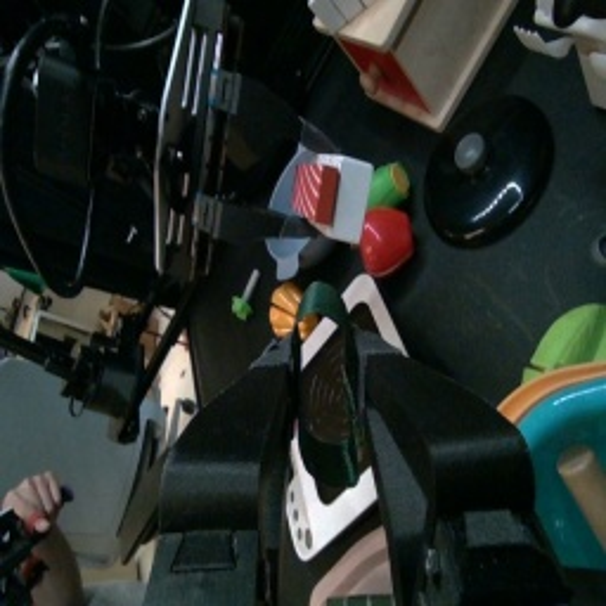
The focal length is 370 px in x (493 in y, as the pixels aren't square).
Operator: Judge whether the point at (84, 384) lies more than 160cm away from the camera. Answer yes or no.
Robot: No.
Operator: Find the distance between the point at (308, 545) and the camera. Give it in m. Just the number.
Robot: 0.35
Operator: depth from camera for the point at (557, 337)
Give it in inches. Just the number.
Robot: 10
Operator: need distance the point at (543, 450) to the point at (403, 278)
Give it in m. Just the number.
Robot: 0.24
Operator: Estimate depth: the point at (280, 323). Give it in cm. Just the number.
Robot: 46
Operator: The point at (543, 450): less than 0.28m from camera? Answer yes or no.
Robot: Yes.
